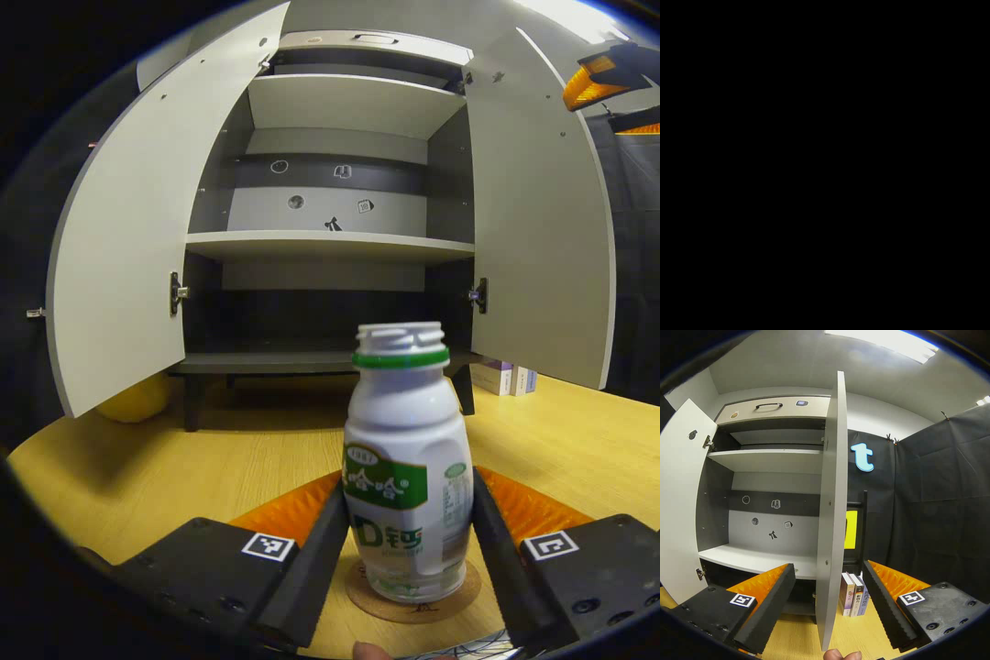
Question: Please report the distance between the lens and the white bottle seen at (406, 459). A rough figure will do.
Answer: 9 centimeters

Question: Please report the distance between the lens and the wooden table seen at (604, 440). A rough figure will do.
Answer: 28 centimeters

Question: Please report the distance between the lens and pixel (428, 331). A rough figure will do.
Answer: 10 centimeters

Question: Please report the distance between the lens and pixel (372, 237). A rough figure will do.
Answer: 42 centimeters

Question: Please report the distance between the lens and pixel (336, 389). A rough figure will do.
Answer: 67 centimeters

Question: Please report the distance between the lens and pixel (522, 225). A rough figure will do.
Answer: 31 centimeters

